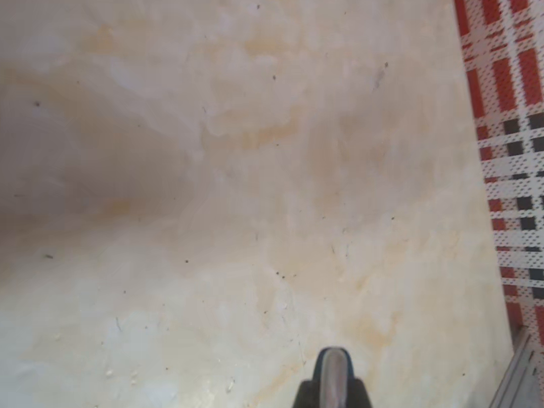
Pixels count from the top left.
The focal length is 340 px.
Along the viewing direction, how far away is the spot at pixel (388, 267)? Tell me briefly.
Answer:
Around 29.0 cm.
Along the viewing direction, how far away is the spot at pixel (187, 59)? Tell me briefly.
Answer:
Around 19.7 cm.
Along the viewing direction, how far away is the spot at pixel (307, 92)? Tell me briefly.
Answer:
Around 24.7 cm.
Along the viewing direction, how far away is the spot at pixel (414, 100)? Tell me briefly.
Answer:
Around 33.2 cm.
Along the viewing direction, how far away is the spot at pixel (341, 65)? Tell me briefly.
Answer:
Around 27.0 cm.
